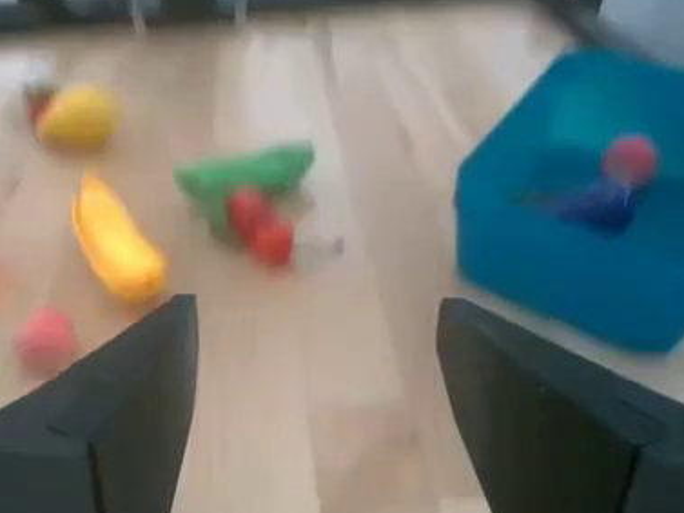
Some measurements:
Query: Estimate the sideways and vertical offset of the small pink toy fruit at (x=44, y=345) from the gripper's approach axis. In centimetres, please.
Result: left 11.7 centimetres, down 9.4 centimetres
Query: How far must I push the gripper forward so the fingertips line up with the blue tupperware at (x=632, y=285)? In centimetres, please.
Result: 14.1 centimetres
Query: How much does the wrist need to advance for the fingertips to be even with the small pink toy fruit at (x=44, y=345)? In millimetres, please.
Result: 158 millimetres
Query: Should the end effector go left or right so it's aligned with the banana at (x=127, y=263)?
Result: left
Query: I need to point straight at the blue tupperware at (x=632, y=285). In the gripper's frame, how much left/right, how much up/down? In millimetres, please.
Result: right 155 millimetres, down 54 millimetres
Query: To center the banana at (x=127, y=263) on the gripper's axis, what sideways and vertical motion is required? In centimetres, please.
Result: left 8.0 centimetres, down 6.4 centimetres
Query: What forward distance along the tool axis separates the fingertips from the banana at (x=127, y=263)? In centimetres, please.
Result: 19.0 centimetres
